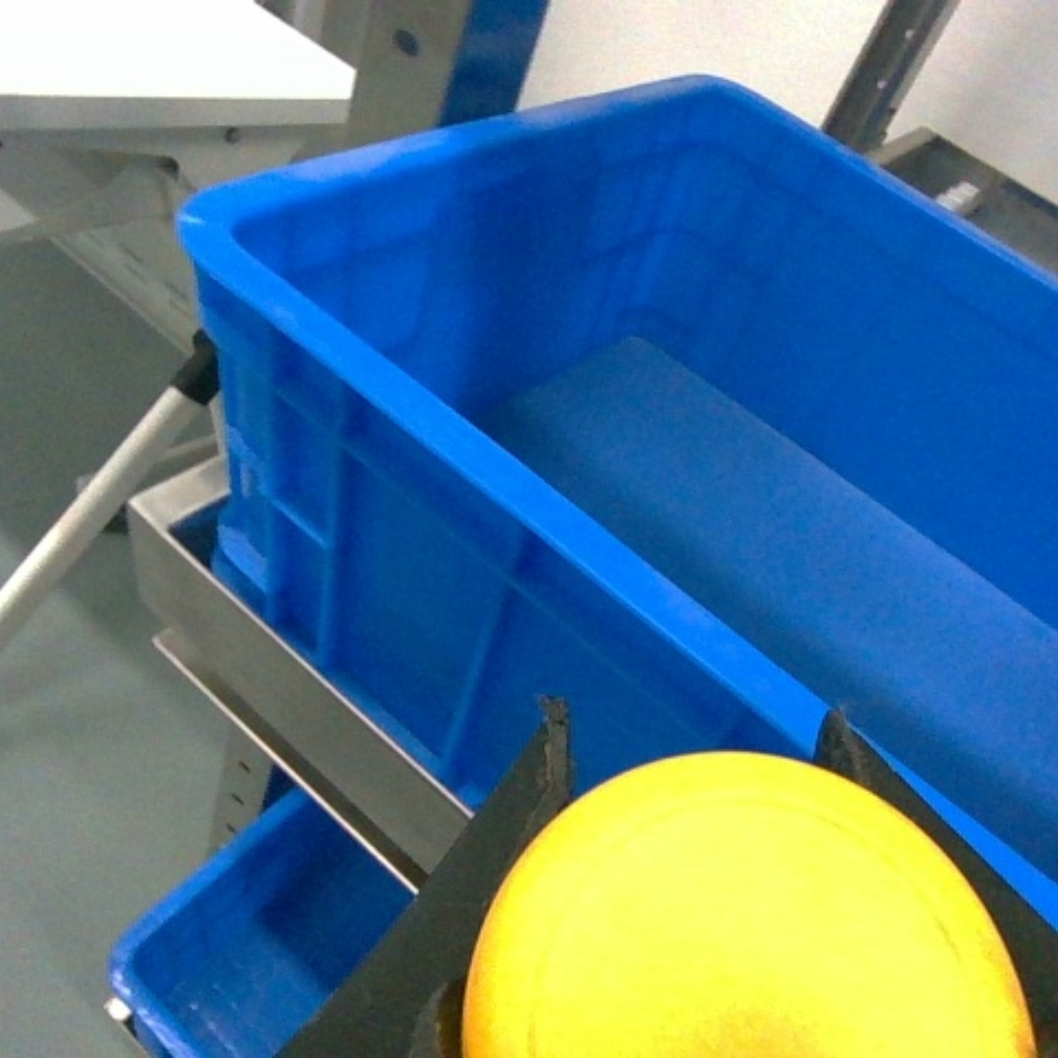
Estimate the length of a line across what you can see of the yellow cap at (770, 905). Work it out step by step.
Real span ~ 3.8 cm
Edge pixels: (494, 905), (979, 905)
Span in the image = 979 - 494 = 485 px
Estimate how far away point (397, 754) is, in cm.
31.7
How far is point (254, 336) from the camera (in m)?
0.249
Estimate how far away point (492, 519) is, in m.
0.229
